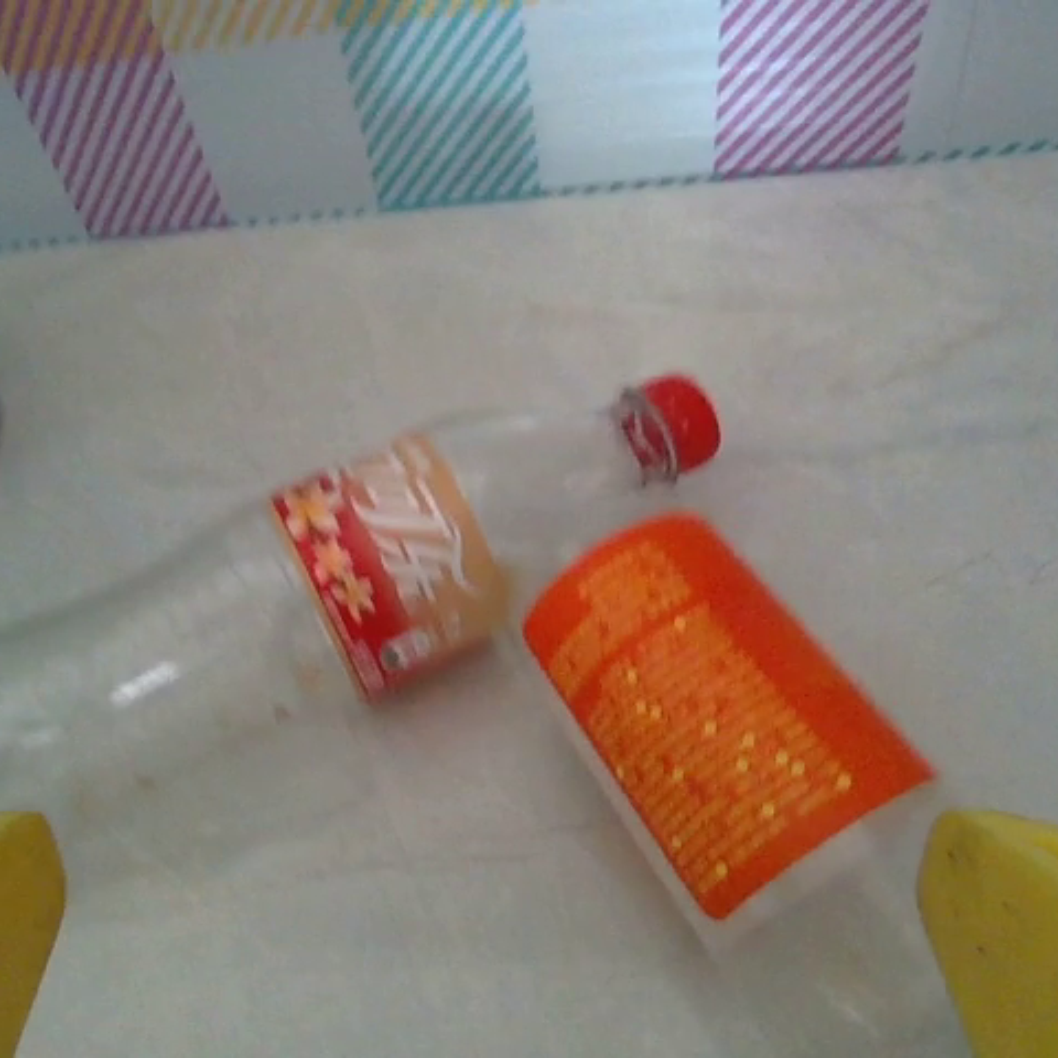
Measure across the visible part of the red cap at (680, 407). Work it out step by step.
Physical span ≈ 2.9 cm
Edge pixels: (665, 374), (706, 462)
Apparent span = sqrt((706 - 665)^2 + (462 - 374)^2) = 97 px
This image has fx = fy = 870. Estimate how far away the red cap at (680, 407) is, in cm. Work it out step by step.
Distance from the camera = focal length * physical span / apparent span = 870 * 2.9 / 97 = 26.0 cm
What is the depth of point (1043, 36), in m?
0.379
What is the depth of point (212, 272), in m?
0.428
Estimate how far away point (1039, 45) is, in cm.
38.2
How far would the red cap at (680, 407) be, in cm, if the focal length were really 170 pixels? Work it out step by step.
Distance from the camera = focal length * physical span / apparent span = 170 * 2.9 / 97 = 5.1 cm
